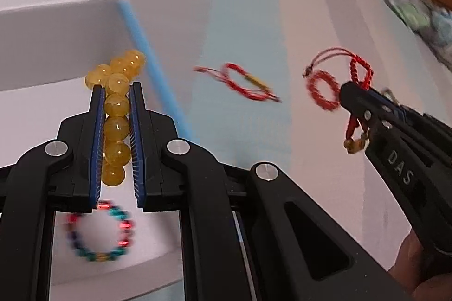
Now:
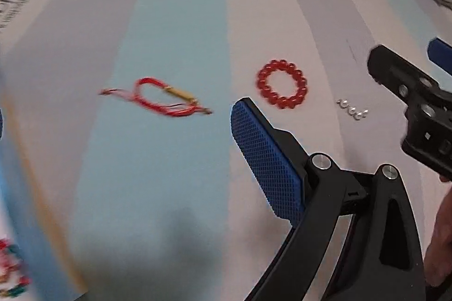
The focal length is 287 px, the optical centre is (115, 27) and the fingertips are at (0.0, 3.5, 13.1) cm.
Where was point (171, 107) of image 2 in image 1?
[251, 91]
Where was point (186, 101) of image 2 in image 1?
[261, 88]
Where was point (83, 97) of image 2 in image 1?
[179, 70]
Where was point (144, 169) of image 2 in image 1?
[233, 139]
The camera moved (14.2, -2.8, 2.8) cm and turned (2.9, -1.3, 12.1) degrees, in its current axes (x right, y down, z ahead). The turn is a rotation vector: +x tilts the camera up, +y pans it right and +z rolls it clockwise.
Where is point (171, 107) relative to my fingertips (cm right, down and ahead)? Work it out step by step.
Same point in image 1: (251, 91)
Lens distortion: too large to triangulate
Depth ≈ 31.4 cm
Right of the camera ≈ 6.3 cm
Down from the camera ≈ 9.1 cm
Offset = (right, down, depth) - fingertips = (6.3, 9.1, 31.4) - (0.0, 3.5, 13.1) = (6.3, 5.6, 18.3) cm
Between the fingers? no
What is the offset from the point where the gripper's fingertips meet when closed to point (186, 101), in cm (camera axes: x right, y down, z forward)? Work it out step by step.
Same point in image 1: (261, 88)
Lens distortion: too large to triangulate
Depth ≈ 31.9 cm
Right of the camera ≈ 8.2 cm
Down from the camera ≈ 8.5 cm
Offset = (right, down, depth) - fingertips = (8.2, 8.5, 31.9) - (0.0, 3.5, 13.1) = (8.2, 5.0, 18.8) cm
Between the fingers? no
